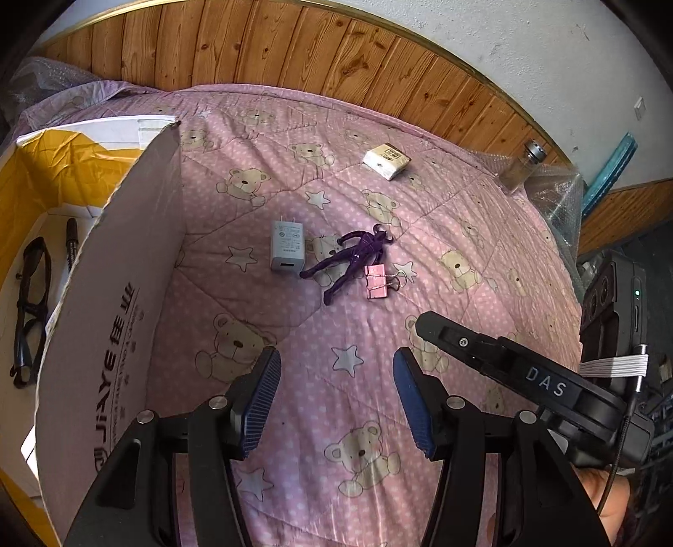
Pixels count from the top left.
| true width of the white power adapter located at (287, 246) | 3 cm. |
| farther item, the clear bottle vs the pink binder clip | The clear bottle. |
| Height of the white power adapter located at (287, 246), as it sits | 2 cm. |
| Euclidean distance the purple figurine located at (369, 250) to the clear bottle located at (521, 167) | 61 cm. |
